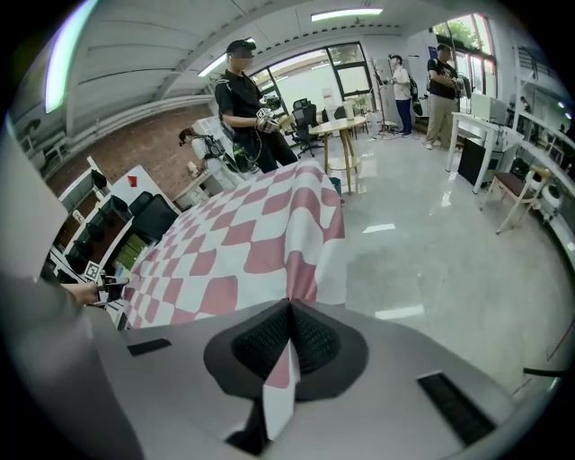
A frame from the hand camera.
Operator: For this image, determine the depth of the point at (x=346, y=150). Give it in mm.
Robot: 1362 mm or so.
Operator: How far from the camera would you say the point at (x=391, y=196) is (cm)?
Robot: 143.3 cm or so.
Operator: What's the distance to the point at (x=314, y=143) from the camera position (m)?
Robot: I'd say 3.510 m.
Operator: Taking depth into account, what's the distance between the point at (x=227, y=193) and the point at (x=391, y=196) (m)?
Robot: Estimated: 1.792 m.
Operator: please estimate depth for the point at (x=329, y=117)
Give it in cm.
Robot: I'd estimate 344.6 cm.
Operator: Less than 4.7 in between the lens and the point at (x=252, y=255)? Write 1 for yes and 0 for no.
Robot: 0
